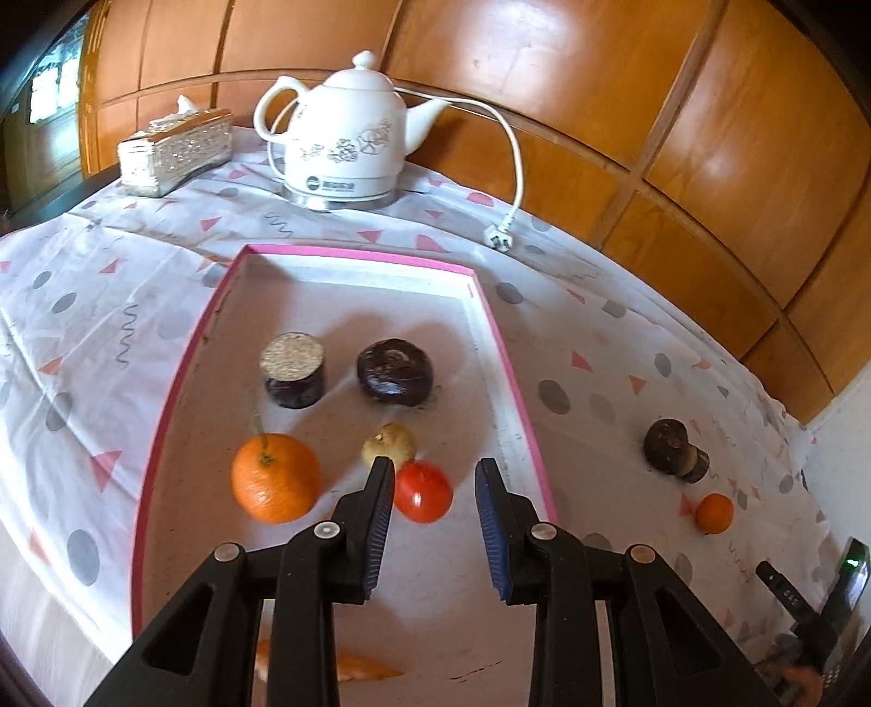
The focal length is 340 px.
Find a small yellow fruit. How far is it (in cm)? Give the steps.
Position in the image: (394, 442)
Opposite edges: (366, 467), (411, 432)
Size in the image = √((411 - 366)² + (467 - 432)²) = 57 px
True size ≈ 2.7 cm
Depth = focal length × true size / size in the image = 340 × 2.7 / 57 = 16.1 cm
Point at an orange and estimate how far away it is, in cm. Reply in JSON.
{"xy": [273, 472], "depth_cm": 11.7}
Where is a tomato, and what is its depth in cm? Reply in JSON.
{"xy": [424, 494], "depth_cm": 13.8}
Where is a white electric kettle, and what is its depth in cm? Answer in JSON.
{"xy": [349, 138], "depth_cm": 27.3}
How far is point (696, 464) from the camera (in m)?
0.22
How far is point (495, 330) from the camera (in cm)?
21.9
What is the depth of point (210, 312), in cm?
16.9
